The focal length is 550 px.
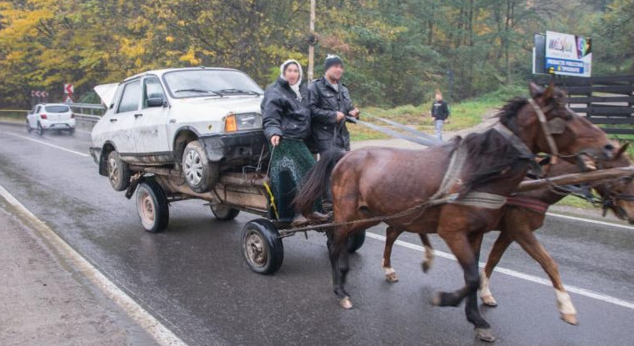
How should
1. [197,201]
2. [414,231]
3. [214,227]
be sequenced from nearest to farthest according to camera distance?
1. [414,231]
2. [214,227]
3. [197,201]

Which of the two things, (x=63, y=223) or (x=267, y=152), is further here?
(x=63, y=223)

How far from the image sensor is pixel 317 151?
6.52 metres

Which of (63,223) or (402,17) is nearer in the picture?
(63,223)

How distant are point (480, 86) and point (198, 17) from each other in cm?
2462

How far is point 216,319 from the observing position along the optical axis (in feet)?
16.1

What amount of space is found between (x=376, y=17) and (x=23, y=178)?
2112 centimetres

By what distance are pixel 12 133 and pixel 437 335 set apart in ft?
101

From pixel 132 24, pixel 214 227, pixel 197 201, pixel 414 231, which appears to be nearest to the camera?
pixel 414 231

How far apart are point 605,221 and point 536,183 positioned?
17.4 ft

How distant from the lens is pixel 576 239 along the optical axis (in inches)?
304

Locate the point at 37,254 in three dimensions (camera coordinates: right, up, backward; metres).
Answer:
(-3.47, -1.01, -6.80)

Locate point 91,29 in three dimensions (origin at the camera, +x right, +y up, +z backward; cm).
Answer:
(-1405, 891, -3415)

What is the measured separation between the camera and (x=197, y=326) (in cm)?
474

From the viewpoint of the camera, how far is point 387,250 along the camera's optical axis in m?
6.05

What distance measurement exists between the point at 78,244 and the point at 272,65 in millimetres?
16758

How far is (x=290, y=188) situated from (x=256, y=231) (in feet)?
2.05

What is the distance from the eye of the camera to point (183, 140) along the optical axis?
7.07 meters

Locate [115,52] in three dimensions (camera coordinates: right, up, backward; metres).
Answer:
(-9.95, 5.96, -27.10)

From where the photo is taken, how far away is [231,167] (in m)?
6.82

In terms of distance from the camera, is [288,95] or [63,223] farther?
[63,223]

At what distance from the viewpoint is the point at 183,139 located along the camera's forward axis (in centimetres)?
706

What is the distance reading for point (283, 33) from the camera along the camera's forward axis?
74.9 ft
